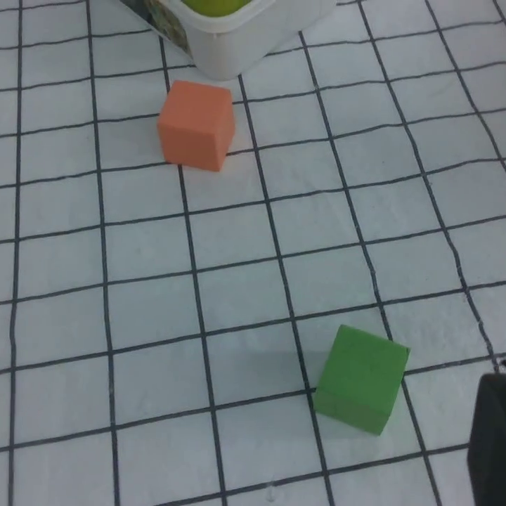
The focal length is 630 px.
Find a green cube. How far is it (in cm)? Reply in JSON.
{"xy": [357, 391], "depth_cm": 28.3}
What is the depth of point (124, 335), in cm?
33.4
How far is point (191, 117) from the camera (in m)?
0.366
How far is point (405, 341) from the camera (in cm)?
33.2
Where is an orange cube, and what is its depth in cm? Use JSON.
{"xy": [195, 125], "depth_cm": 36.3}
